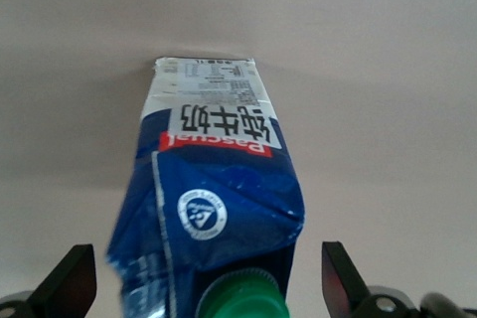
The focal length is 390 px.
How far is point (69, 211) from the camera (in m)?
0.337
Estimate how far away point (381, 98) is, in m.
0.323
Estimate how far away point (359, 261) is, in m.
0.389
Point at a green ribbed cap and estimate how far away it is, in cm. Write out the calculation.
Pixel: (243, 311)
Edges: (199, 308), (286, 308)
Size in pixels = 286 - 199 = 87 px
Physical size ≈ 2.9 cm
Distance from the camera = focal length * physical size / size in pixels = 390 * 2.9 / 87 = 13.0 cm
